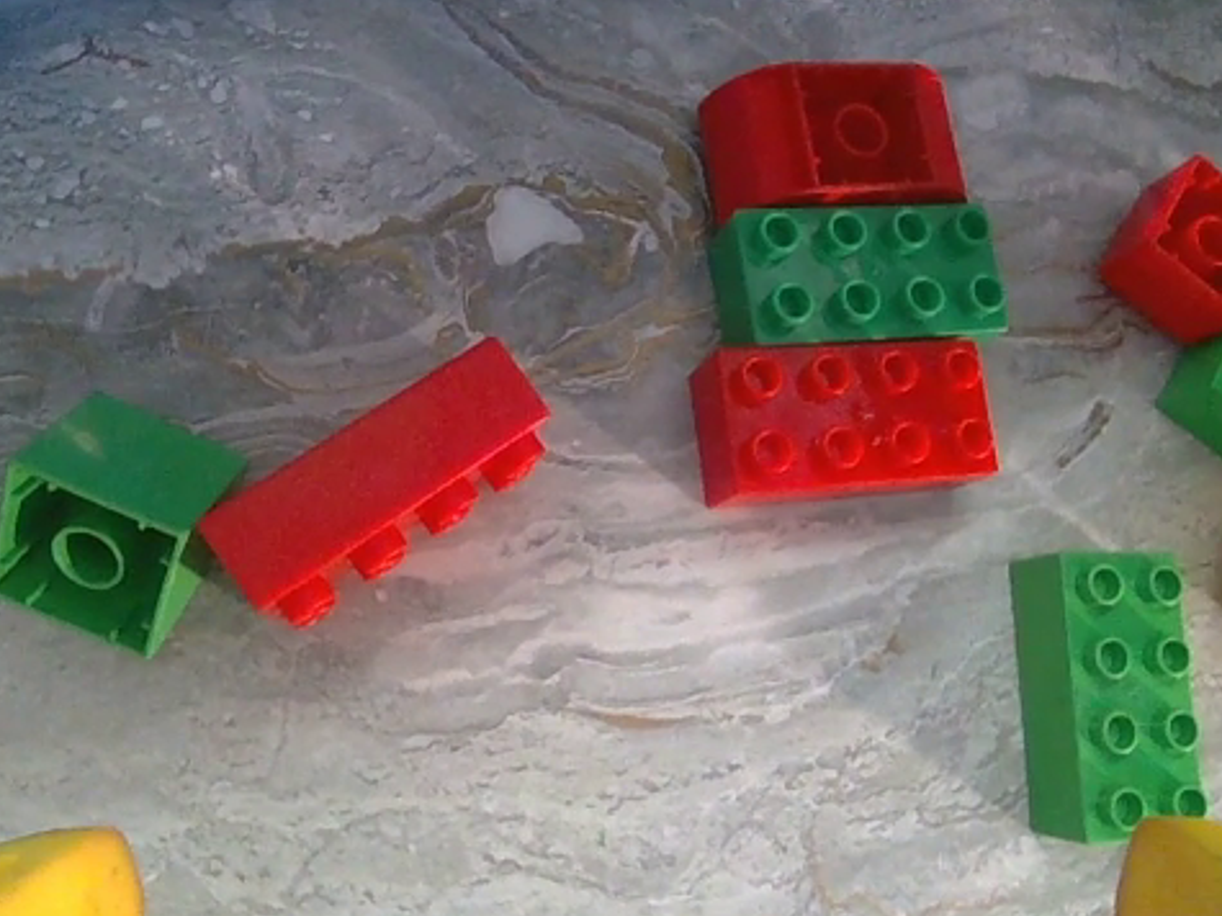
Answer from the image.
On screen, must the green flat brick located at (1110, 690) move down or up to reach the red long brick located at (379, 485)?
=> up
if the fingers only open to 2 inches, is the green flat brick located at (1110, 690) narrow enough for them? True or false?
=> true
To get to the red long brick located at (379, 485), must the green flat brick located at (1110, 690) move right or left in the picture?
=> left
